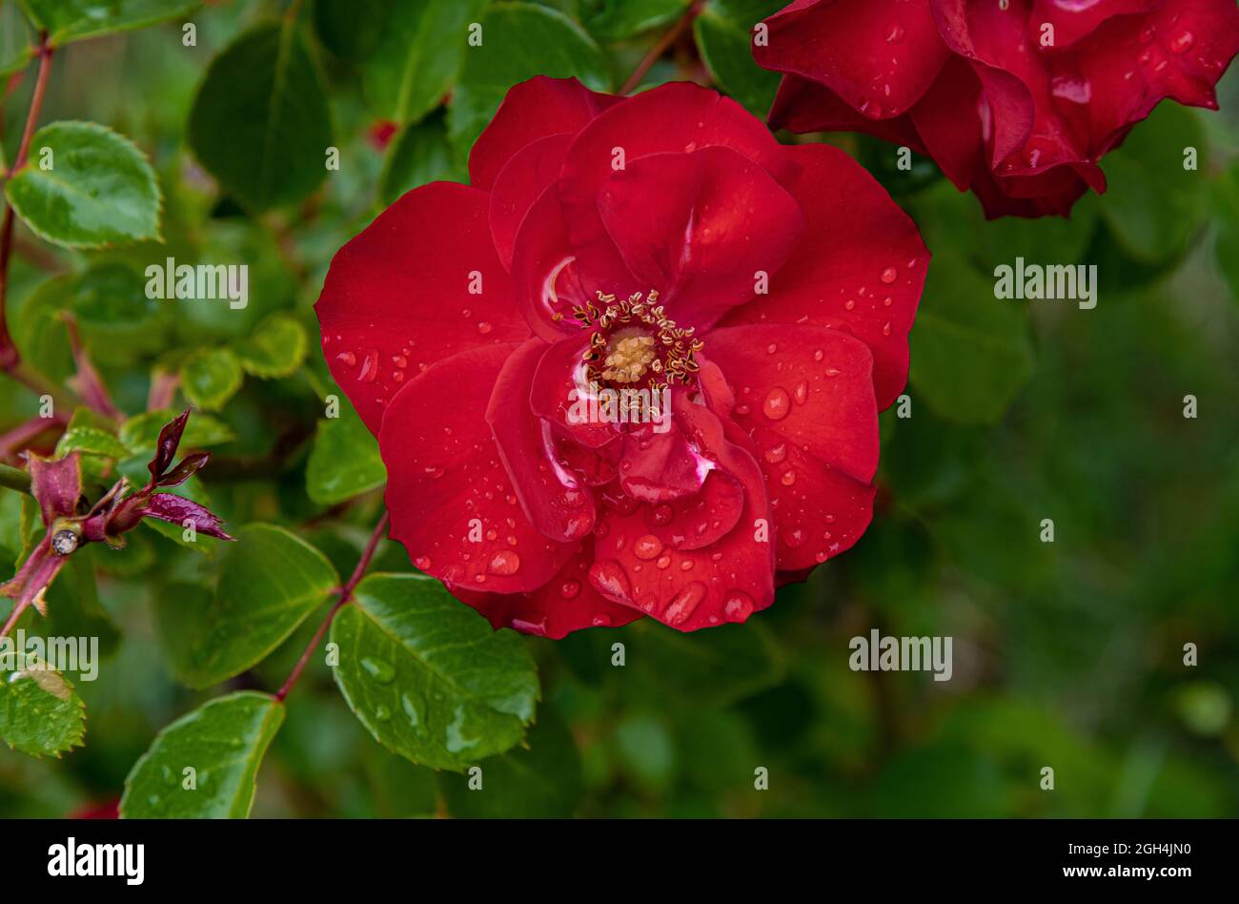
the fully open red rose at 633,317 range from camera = 21.8 centimeters.
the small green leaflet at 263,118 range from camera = 26.1 centimeters.
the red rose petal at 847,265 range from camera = 20.3 centimeters.
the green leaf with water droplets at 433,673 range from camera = 22.2 centimeters.
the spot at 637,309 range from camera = 21.6 centimeters.
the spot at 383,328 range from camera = 20.4 centimeters.
